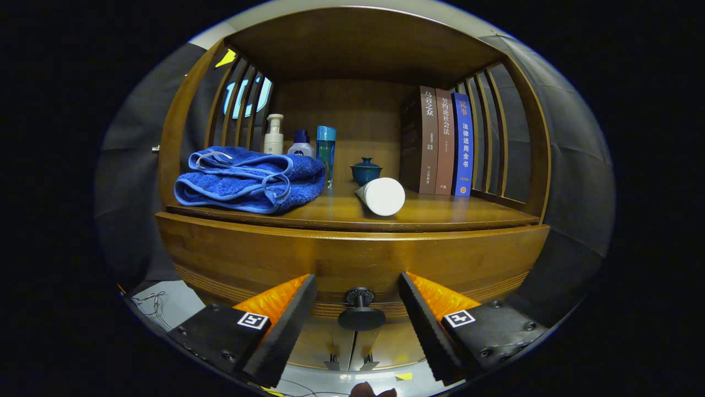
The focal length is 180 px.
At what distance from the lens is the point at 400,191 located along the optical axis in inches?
6.12

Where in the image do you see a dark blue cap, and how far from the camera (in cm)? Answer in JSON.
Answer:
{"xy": [301, 136], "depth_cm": 34.4}

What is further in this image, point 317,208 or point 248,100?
point 248,100

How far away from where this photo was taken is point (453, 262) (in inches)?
5.24

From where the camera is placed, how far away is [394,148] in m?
0.458

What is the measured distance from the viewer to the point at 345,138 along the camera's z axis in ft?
1.459

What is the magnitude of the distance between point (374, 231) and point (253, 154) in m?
0.236

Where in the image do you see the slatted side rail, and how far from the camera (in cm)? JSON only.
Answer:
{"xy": [489, 138], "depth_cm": 26.7}

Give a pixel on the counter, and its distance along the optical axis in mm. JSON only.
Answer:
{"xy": [441, 215], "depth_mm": 178}

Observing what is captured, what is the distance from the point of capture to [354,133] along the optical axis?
44.3cm

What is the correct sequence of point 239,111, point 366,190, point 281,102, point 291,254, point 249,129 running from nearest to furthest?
point 291,254, point 366,190, point 239,111, point 249,129, point 281,102

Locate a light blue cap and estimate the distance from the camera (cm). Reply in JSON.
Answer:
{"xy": [327, 134], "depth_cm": 31.8}

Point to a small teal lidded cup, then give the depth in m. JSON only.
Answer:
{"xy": [367, 170], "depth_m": 0.360}

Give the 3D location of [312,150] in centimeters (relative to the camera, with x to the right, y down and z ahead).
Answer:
(-9.4, -13.2, 35.5)

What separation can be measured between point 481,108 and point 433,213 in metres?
0.321

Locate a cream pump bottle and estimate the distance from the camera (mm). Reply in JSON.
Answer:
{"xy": [273, 135], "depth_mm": 320}

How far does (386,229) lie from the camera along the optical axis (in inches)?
5.81

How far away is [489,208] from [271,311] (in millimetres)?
291

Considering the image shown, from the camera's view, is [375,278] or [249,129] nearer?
[375,278]

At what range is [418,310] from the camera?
87mm

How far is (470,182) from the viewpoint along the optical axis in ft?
1.055

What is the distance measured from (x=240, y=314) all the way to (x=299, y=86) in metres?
0.583

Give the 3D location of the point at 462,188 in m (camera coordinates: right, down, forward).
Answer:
(0.218, -0.040, 0.326)
